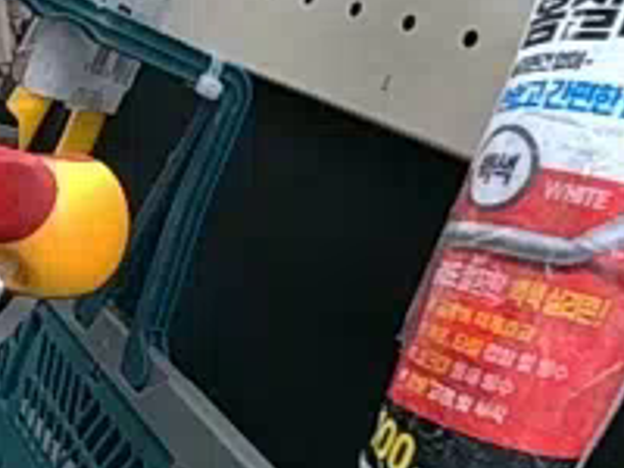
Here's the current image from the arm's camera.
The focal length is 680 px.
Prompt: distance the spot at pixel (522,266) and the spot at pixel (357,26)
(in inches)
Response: That's roughly 7.5 inches.

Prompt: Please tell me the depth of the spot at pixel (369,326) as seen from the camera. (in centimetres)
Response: The camera is 28.1 centimetres from the spot at pixel (369,326).

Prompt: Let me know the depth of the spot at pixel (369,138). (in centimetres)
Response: Maybe 29.6 centimetres.

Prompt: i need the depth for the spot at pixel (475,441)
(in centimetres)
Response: Around 11.8 centimetres.

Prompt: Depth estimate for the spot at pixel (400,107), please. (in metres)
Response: It's about 0.262 metres away.

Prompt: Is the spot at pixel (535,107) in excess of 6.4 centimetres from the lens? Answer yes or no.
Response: Yes.

